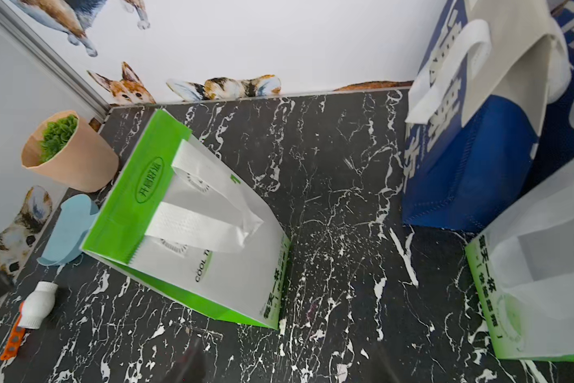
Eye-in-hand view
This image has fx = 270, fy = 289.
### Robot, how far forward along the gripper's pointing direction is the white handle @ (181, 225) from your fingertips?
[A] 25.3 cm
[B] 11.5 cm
B

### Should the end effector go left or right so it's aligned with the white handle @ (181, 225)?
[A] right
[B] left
B

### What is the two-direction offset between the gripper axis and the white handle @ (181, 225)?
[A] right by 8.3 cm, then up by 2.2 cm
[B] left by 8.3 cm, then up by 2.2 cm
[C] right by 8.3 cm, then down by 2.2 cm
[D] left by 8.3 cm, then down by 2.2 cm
D

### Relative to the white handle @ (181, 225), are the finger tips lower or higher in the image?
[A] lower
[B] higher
A

